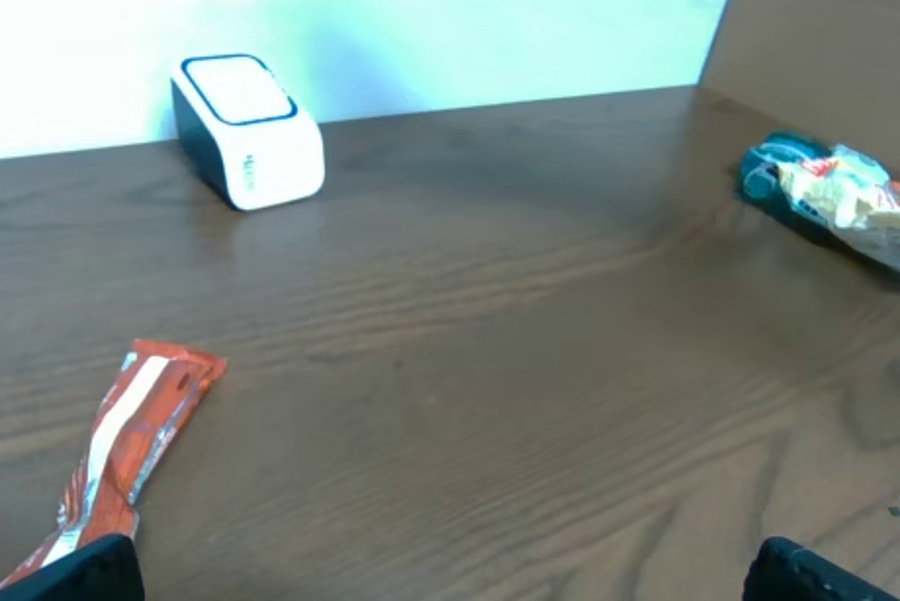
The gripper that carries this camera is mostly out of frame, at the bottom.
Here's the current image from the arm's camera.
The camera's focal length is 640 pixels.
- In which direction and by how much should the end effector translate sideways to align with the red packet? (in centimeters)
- Probably 15.2 centimetres left.
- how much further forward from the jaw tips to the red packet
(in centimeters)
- About 24.1 centimetres.
